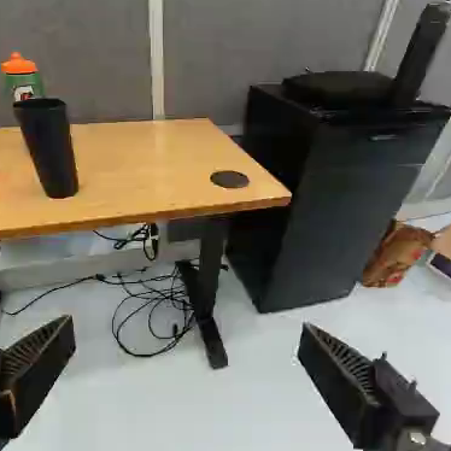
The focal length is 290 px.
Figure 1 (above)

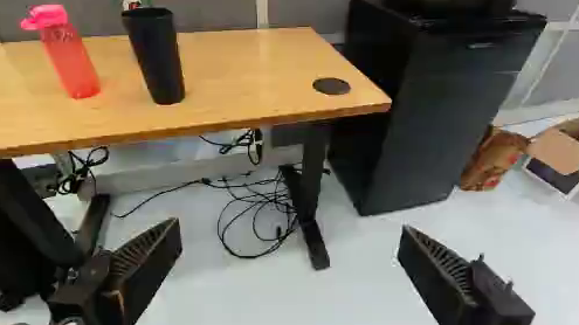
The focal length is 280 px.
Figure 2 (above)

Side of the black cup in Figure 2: left.
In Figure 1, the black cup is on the left.
